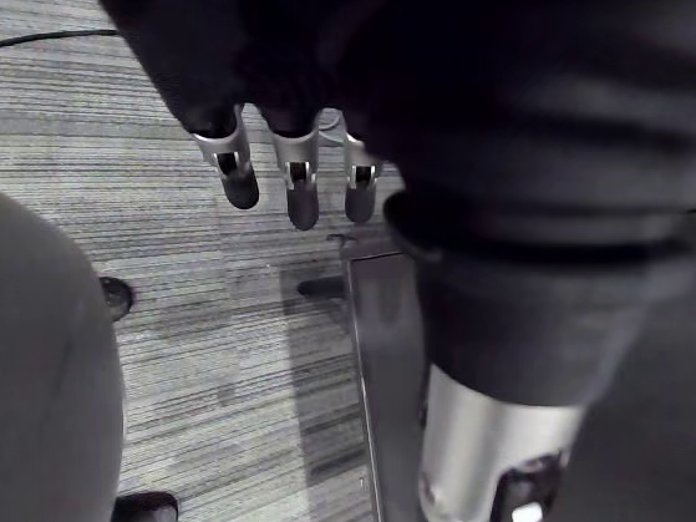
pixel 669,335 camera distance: 18.7cm.
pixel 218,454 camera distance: 56.3cm.
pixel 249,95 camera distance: 9.3cm.
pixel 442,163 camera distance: 6.4cm.
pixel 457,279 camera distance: 7.0cm.
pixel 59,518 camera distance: 11.5cm.
